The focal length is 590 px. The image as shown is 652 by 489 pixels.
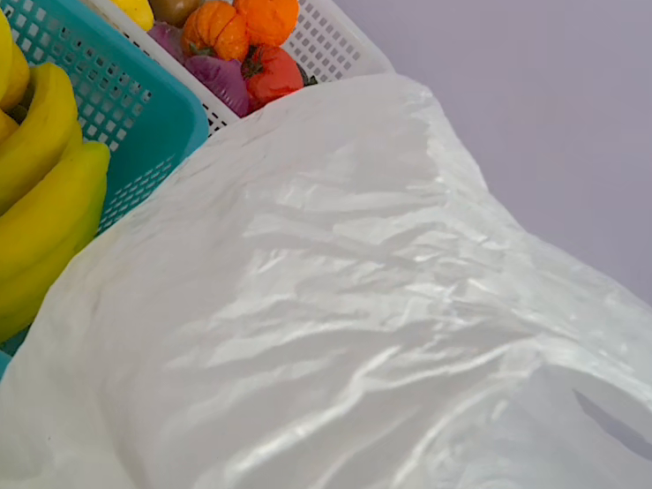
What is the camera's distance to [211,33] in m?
0.580

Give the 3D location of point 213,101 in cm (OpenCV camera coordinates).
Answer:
(-9.4, -10.8, 47.3)

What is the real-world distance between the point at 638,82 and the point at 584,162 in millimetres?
86

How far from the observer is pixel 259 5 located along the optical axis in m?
0.610

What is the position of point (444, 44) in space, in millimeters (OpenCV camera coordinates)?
(130, -220, 747)

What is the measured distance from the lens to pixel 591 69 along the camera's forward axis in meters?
0.673

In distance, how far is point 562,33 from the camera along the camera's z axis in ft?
2.224

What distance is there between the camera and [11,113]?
15.69 inches

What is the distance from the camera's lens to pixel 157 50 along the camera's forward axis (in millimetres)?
455

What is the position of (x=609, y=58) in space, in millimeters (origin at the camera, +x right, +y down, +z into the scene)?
(271, -172, 662)

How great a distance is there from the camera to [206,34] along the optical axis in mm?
580

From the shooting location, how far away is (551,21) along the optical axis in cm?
68.0

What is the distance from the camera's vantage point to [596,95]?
0.676m
